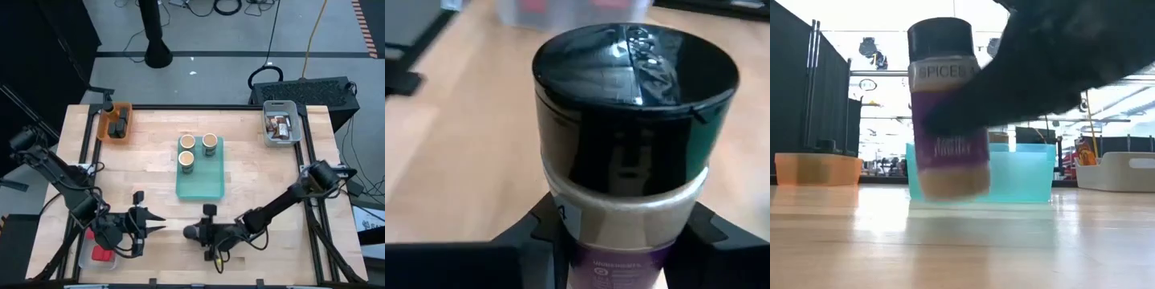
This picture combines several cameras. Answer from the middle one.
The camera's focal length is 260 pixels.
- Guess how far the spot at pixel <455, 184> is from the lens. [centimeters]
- ~17 cm
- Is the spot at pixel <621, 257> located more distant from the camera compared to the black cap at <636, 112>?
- Yes
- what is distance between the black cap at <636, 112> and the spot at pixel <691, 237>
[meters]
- ~0.04 m
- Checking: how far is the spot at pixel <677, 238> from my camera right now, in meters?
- ~0.07 m
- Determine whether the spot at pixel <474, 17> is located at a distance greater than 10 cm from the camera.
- Yes
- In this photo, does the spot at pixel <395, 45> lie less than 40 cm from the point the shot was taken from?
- Yes
